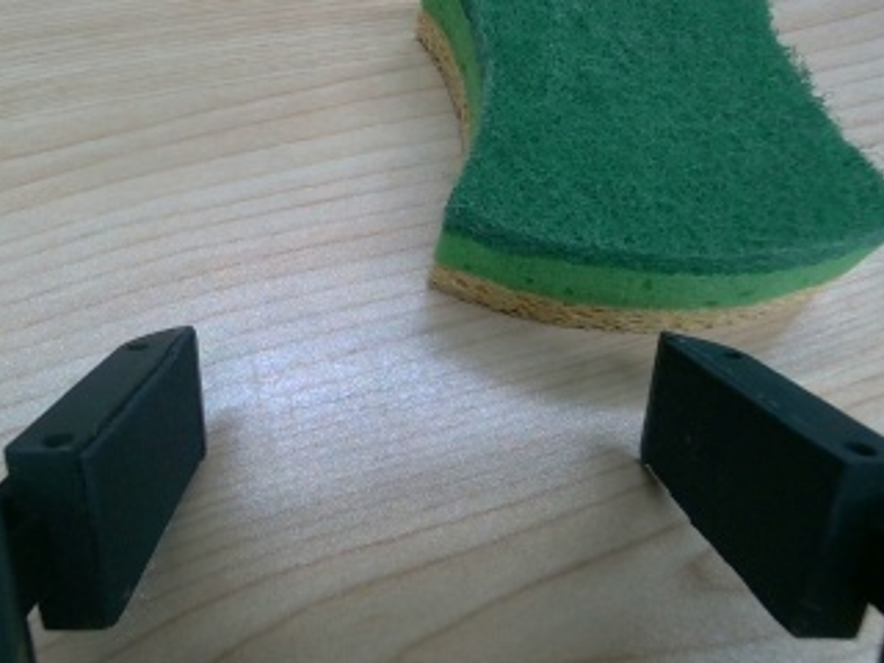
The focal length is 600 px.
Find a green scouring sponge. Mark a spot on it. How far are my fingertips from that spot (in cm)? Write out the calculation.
Where the fingertips would meet: at (418, 371), depth ~ 11.4 cm
Green scouring sponge: at (669, 197), depth ~ 9.9 cm
Forward = object depth - fingertip depth = 9.9 - 11.4 = -1.5 cm
Right of the fingertips ~ 4.0 cm
Down from the fingertips ~ -3.0 cm
Distance = sqrt(forward**2 + right**2 + down**2) = sqrt((-1.5)**2 + 4.0**2 + (-3.0)**2) = 5.2 cm
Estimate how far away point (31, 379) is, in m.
0.110
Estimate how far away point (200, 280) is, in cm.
12.1
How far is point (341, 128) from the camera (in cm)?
14.2
